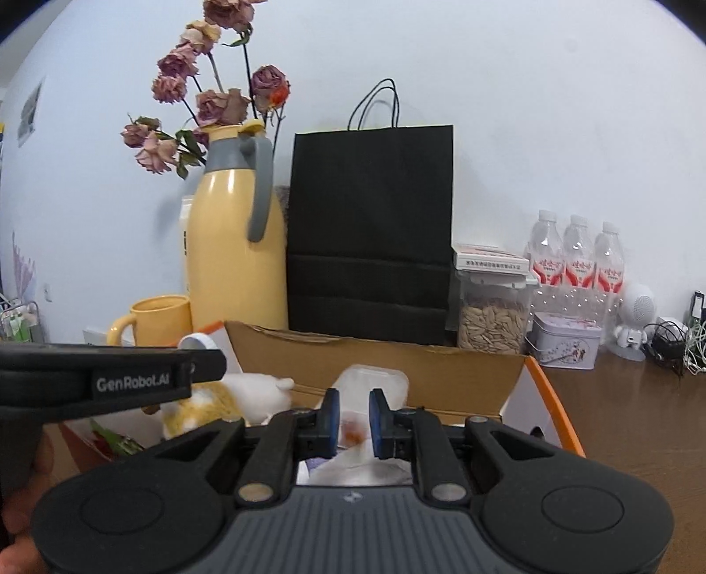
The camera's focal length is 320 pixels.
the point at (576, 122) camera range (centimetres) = 40.2
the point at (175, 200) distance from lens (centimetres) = 67.0
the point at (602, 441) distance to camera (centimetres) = 23.8
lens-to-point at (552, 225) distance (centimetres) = 45.0
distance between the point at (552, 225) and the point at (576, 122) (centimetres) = 21.5
